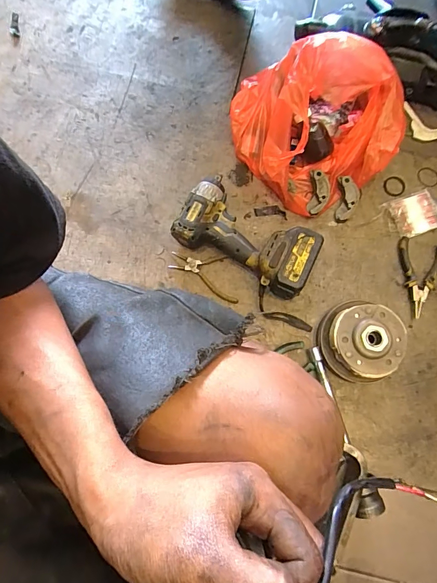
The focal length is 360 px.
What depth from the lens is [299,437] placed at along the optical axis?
231mm

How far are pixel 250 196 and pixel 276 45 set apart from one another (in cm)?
35.9

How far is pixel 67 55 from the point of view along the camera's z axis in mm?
796

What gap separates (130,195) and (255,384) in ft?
1.866

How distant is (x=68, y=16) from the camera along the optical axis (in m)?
0.816

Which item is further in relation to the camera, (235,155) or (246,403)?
(235,155)

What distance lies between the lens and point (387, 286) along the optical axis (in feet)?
2.294

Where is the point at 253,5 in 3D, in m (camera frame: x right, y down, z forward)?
(0.078, -0.645, 0.815)

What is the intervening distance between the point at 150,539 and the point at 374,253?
2.216 ft

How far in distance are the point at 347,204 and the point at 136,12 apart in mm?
642

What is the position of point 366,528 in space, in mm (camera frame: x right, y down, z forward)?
(253, 403, 616)

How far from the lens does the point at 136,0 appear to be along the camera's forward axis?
0.822 metres

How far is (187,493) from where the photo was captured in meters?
0.179

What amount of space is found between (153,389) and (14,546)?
0.196 m

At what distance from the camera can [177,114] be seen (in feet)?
2.510

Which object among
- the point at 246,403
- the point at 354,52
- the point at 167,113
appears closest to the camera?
the point at 246,403

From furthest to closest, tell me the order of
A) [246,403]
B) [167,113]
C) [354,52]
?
[167,113] > [354,52] > [246,403]

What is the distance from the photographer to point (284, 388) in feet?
0.839

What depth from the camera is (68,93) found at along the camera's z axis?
30.14 inches

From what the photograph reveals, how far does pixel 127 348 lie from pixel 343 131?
26.01 inches

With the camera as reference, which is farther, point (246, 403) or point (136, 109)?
point (136, 109)

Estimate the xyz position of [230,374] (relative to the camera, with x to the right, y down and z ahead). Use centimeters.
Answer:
(0.8, 6.0, 26.2)

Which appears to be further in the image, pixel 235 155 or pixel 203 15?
pixel 203 15
